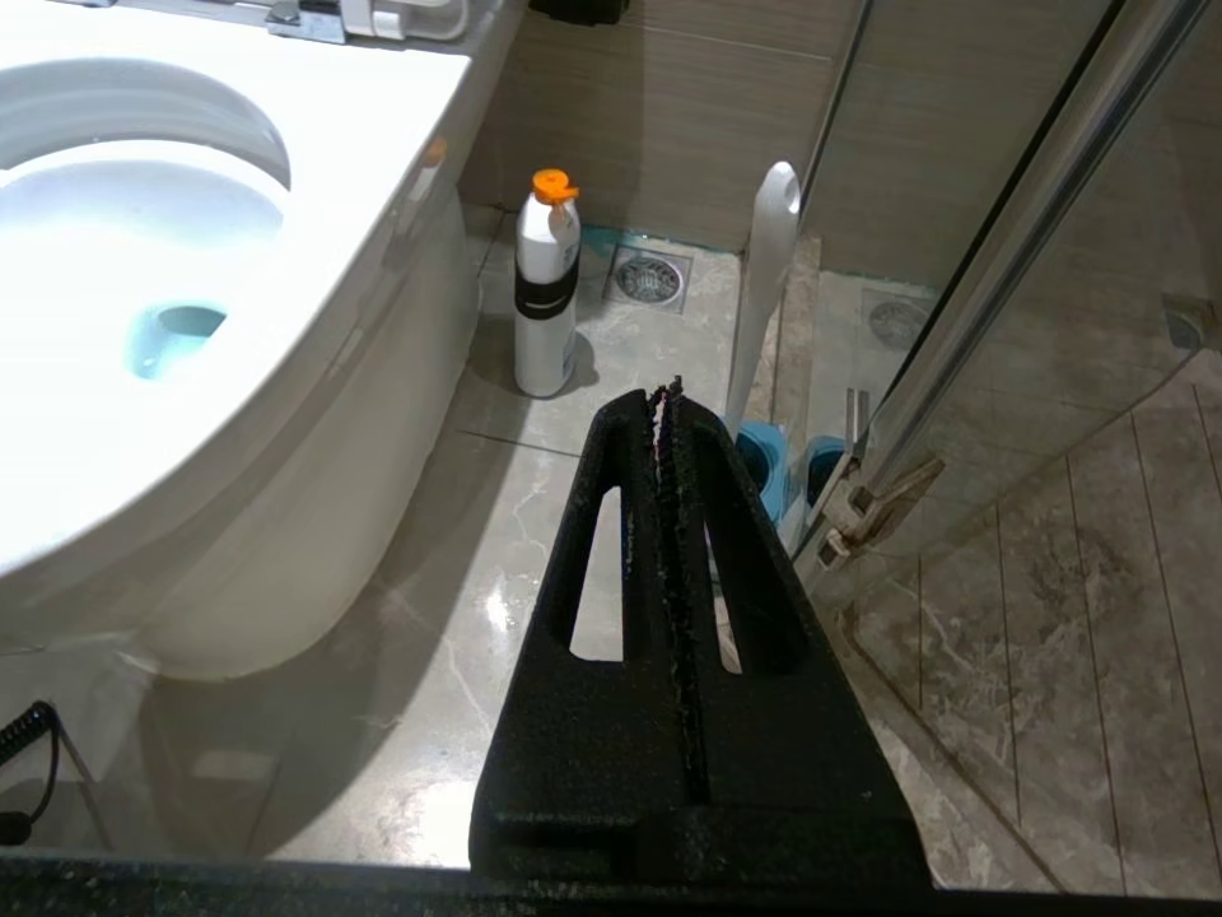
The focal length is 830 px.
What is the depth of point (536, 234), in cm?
73.7
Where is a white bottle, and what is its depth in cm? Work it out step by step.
Position in the image: (549, 220)
Opposite edges: (514, 282), (575, 284)
Size in pixels = √((575 - 514)² + (284 - 282)²) = 61 px
Real size ≈ 5.8 cm
Distance = focal length × real size / size in pixels = 830 × 5.8 / 61 = 78.9 cm
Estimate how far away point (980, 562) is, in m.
0.826
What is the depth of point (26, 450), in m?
0.562
